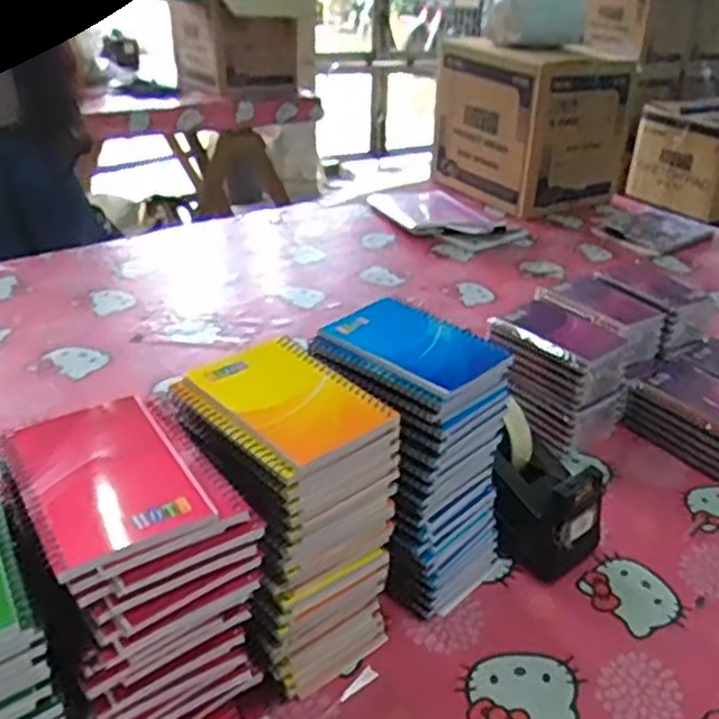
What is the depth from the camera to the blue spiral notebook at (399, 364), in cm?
56.8
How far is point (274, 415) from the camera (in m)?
0.49
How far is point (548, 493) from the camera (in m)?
0.63
